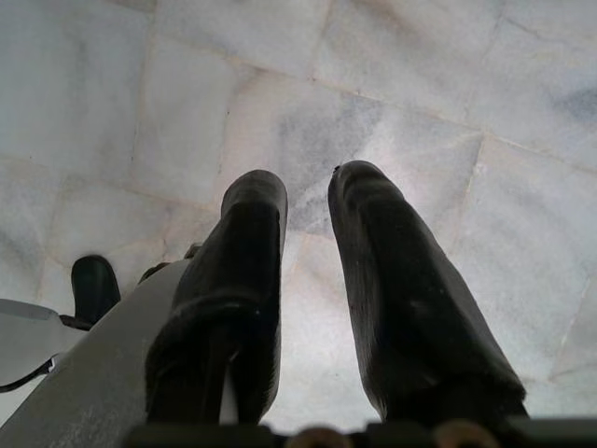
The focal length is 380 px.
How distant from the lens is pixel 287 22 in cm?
62.8

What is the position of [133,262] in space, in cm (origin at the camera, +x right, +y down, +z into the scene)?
(-28.1, 7.5, 63.0)

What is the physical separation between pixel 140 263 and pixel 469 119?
0.622m

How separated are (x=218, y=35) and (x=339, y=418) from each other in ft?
2.295

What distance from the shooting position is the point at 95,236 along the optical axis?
627 millimetres

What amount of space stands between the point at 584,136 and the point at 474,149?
0.202 m

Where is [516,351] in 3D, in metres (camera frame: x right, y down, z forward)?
(0.399, 0.245, 0.678)

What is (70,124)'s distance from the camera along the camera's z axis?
621 millimetres

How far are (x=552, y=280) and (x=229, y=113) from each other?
652 mm

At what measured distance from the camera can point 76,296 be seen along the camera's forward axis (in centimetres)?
61.4

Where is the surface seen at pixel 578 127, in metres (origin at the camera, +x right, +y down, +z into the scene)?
(0.498, -0.162, 0.658)

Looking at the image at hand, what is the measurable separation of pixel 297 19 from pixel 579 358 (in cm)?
79.9

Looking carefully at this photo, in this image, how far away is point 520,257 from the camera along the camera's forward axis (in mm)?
668

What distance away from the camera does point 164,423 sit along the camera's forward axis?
0.065 meters

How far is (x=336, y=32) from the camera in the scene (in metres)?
0.632

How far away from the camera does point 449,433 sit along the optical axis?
0.203ft

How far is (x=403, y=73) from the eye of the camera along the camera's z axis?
0.640 meters

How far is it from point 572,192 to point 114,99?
81.9cm
